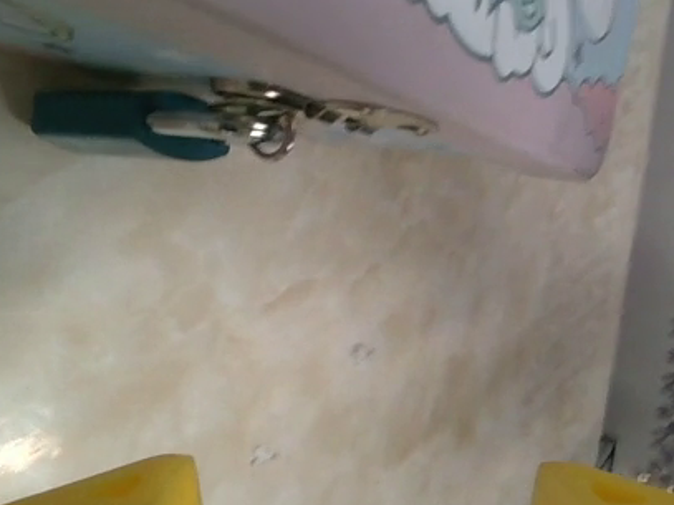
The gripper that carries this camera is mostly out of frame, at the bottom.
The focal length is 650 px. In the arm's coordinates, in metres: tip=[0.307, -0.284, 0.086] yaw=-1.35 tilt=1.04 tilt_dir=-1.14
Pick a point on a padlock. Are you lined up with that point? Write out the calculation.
Padlock: pixel (116, 121)
Spot straight below the gripper: (64, 375)
Error right in the image: about 0.001 m
Error up in the image: about 0.051 m
Image right, in the arm's axes = (cos(yaw), sin(yaw)) = (cos(-1.35), sin(-1.35)) = (0.219, -0.976)
Image up, in the arm's axes = (-sin(yaw), cos(yaw)) = (0.976, 0.219)
Move = error right * image right + error up * image up = 0.001 * (0.219, -0.976) + 0.051 * (0.976, 0.219) = (0.050, 0.010) m
New position = tip + move = (0.307, -0.284) + (0.050, 0.010) = (0.357, -0.274) m
Length of the move = sqrt(0.050^2 + 0.010^2) = 0.051 m
Lined up (within 0.02 m)? 0.051 >= 0.02, so no
